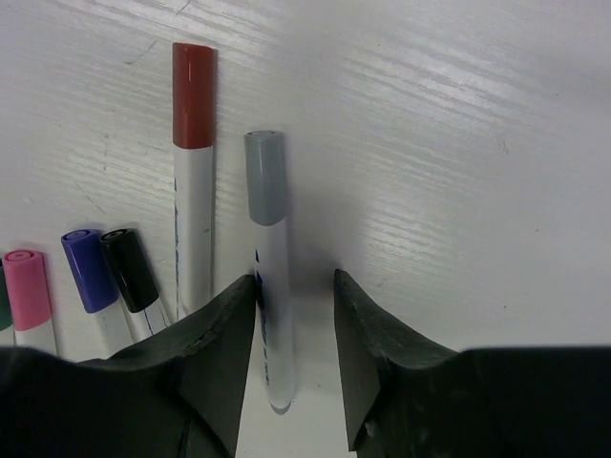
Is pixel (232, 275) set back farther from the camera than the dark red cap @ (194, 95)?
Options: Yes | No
Yes
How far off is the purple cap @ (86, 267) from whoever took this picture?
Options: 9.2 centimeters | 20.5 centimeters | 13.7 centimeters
13.7 centimeters
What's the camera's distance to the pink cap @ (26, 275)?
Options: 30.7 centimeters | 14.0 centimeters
14.0 centimeters
